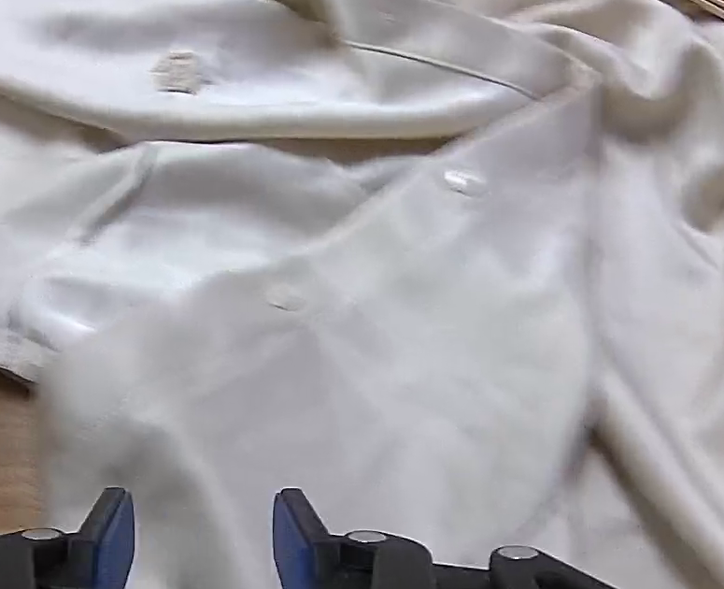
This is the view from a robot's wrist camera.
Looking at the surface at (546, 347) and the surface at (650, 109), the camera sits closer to the surface at (546, 347).
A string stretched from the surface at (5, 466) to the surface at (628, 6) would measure 33cm.
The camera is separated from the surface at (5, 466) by 21cm.
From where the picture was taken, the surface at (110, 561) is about 9cm away.
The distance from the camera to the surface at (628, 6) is 29cm.
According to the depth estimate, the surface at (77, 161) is 25cm from the camera.
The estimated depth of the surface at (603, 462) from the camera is 23cm.
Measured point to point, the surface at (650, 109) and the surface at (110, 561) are 28cm apart.
